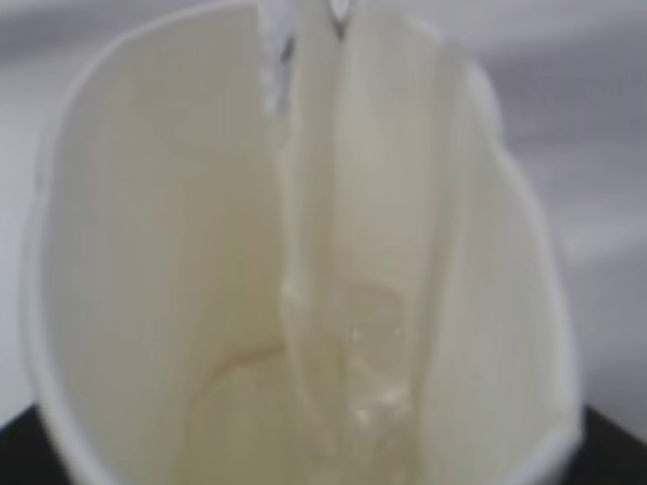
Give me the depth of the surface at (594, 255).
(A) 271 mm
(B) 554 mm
A
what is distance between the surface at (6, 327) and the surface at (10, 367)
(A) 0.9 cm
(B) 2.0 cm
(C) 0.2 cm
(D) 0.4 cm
B
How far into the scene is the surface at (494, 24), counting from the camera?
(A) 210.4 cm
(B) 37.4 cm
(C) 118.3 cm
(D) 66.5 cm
B
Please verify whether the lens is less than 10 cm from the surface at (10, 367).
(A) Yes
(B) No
B
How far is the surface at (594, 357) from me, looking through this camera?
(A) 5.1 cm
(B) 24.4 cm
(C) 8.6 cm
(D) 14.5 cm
B
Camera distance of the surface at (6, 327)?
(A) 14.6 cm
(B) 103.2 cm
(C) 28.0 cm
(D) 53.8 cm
C
